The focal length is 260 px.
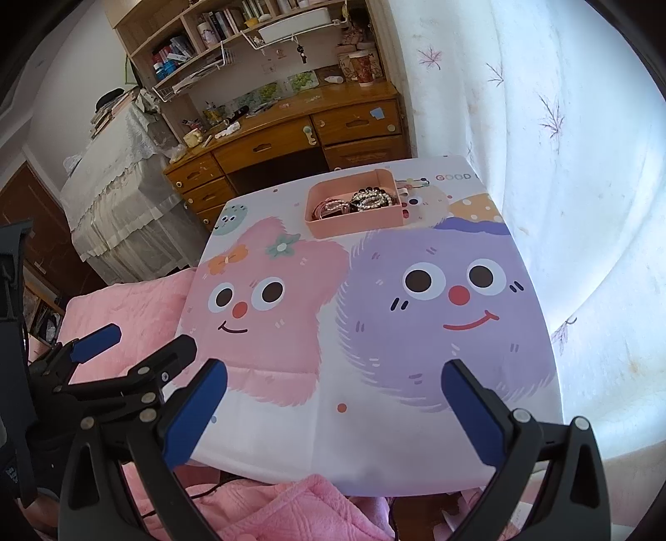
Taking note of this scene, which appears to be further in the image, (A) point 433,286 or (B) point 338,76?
(B) point 338,76

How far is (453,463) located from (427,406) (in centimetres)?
8.4

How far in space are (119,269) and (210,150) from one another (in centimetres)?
139.0

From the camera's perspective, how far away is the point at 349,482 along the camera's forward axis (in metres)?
0.25

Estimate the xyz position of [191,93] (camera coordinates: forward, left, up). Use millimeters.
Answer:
(1056, 897, 1214)

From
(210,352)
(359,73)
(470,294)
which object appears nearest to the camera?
(470,294)

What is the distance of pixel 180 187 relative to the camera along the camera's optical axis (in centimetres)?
111.4

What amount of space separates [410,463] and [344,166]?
1.07m

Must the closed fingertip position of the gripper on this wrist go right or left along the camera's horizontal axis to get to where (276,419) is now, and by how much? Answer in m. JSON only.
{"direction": "left", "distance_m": 0.083}

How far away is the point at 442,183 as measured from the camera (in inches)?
18.87

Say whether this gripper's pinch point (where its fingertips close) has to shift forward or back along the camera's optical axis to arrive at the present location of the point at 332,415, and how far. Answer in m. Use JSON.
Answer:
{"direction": "forward", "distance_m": 0.174}

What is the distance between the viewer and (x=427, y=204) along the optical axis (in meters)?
0.46

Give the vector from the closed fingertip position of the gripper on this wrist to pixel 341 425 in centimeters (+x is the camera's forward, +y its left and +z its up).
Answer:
(16.4, -0.9, -14.1)

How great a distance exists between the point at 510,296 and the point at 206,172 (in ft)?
4.23

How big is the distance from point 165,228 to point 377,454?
1497 millimetres

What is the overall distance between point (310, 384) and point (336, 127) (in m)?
0.93

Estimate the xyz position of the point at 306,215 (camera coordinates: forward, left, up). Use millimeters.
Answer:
(463, 51, 133)

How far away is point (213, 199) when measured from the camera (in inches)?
47.20

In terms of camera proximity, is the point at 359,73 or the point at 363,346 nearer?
the point at 363,346

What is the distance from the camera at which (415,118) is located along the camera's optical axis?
0.54 metres

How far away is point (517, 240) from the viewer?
1.132ft

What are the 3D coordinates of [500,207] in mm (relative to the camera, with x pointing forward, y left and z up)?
(395, -316, 150)

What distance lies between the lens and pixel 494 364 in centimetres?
27.4

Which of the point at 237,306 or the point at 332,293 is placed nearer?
the point at 332,293

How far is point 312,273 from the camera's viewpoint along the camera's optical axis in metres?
0.44

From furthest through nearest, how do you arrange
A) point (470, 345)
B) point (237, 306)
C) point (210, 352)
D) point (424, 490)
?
1. point (237, 306)
2. point (210, 352)
3. point (470, 345)
4. point (424, 490)

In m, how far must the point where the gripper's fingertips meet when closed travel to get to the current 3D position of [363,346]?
0.22
